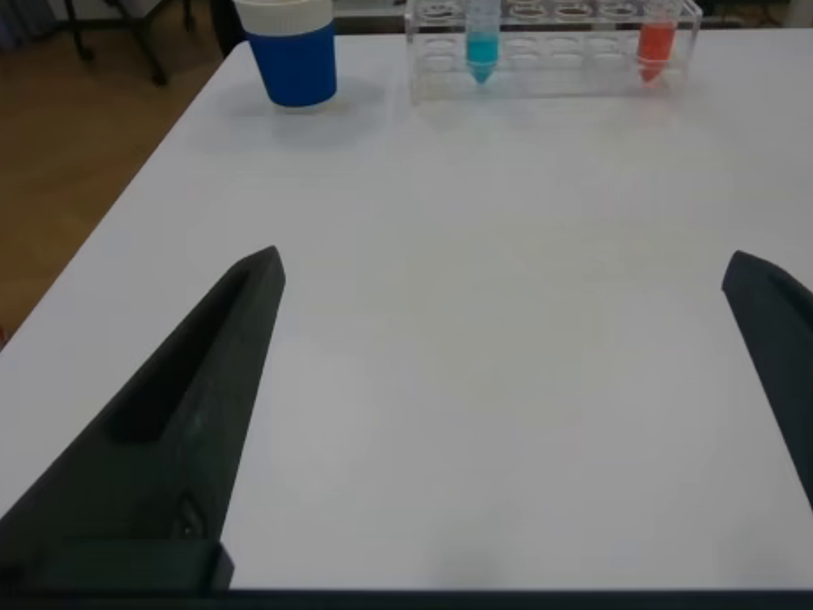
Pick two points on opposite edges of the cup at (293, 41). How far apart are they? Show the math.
Real size ≈ 6.4 cm
Edge pixels: (249, 43), (332, 40)
Size in the image = √((332 − 249)² + (43 − 40)²) = 83 px
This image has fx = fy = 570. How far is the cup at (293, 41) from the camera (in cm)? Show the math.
Distance from the camera = focal length × real size / size in the image = 570 × 6.4 / 83 = 44.0 cm
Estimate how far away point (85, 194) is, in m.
1.69
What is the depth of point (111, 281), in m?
0.33
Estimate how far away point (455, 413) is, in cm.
26.6
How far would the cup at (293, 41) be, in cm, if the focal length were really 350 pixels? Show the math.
Distance from the camera = focal length × real size / size in the image = 350 × 6.4 / 83 = 27.0 cm
